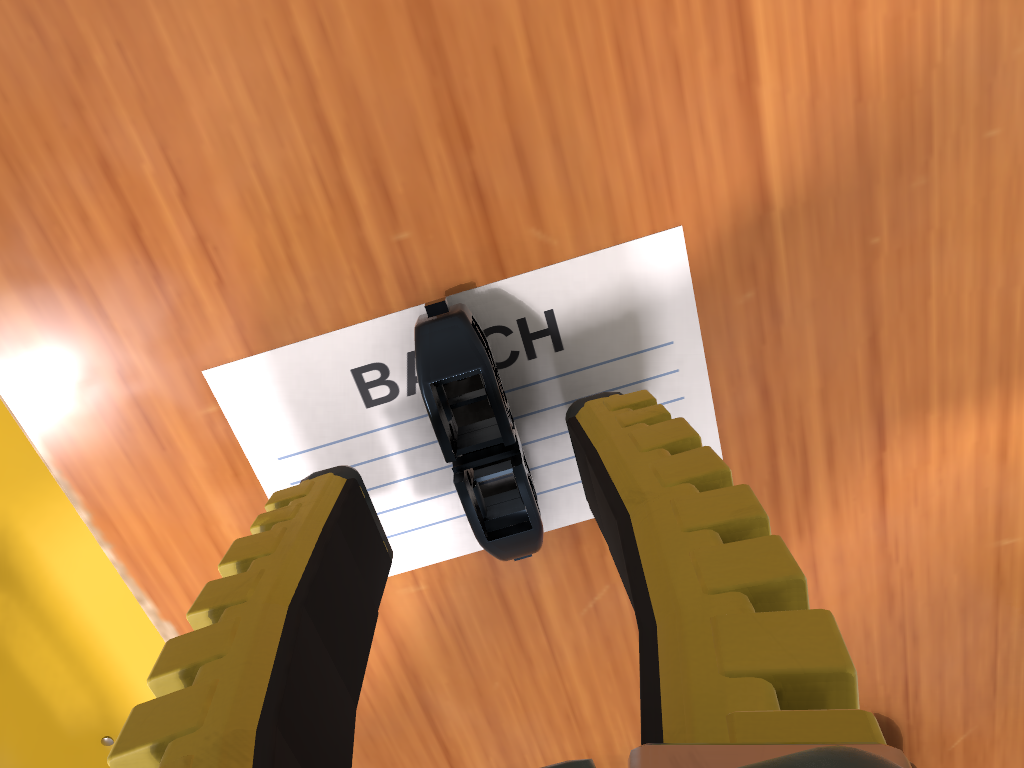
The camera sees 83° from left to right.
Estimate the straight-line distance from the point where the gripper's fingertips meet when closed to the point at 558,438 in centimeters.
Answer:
3.5

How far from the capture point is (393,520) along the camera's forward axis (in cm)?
16.9

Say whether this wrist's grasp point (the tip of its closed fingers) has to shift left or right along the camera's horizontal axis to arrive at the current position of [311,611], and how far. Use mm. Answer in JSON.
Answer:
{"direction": "left", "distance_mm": 25}

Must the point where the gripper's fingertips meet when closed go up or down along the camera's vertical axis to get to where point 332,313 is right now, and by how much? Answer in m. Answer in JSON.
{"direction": "up", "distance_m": 0.044}

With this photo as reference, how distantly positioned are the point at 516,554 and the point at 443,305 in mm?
71

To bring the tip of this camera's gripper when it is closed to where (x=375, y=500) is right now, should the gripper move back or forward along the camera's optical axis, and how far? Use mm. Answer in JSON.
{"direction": "forward", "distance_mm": 28}

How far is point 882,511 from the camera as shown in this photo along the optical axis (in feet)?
0.59

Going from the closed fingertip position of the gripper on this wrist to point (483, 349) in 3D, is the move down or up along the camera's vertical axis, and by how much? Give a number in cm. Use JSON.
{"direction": "up", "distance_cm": 3.4}

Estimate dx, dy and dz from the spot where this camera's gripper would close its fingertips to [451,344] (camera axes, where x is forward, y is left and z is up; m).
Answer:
(-0.002, 0.006, 0.035)

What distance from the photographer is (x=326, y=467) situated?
6.35 inches

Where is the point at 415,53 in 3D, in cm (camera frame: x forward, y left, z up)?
(12.8, 2.1, 7.2)

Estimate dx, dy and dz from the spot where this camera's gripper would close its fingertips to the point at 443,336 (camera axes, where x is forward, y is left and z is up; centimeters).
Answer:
(-0.2, 0.8, 3.7)

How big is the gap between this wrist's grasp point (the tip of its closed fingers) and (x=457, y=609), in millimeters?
64

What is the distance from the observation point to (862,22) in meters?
0.13

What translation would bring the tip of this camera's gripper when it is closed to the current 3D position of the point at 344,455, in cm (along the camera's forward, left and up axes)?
(2.3, 3.8, 0.6)

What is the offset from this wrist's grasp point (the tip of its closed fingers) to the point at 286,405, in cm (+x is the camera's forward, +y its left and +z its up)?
(1.6, 5.1, 2.0)

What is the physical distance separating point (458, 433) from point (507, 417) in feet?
0.07

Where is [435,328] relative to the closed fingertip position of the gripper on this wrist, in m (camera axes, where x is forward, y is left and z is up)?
(-0.001, 0.010, 0.039)

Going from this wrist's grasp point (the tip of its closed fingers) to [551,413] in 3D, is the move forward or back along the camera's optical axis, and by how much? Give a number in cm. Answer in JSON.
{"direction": "forward", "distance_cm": 2.2}

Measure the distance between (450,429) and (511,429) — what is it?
18mm
